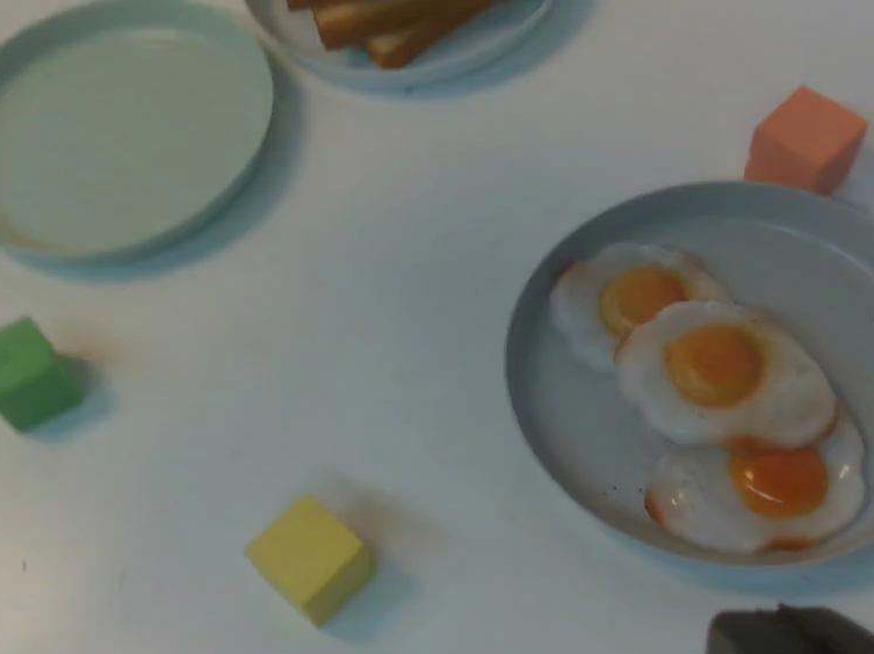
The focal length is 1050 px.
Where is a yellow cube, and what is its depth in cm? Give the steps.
Location: (308, 559)
Edge pixels: (275, 519), (352, 596)
Span in pixels = √((352 − 275)² + (596 − 519)²) = 109 px
Real span ≈ 4.5 cm
Depth = focal length × real span / span in pixels = 1050 × 4.5 / 109 = 43.3 cm
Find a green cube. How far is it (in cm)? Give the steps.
Location: (21, 373)
Edge pixels: (0, 328), (46, 419)
Span in pixels = √((46 − 0)² + (419 − 328)²) = 102 px
Real span ≈ 4.7 cm
Depth = focal length × real span / span in pixels = 1050 × 4.7 / 102 = 48.4 cm
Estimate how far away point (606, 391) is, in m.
0.457
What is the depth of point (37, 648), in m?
0.449
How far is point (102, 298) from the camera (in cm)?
53.2
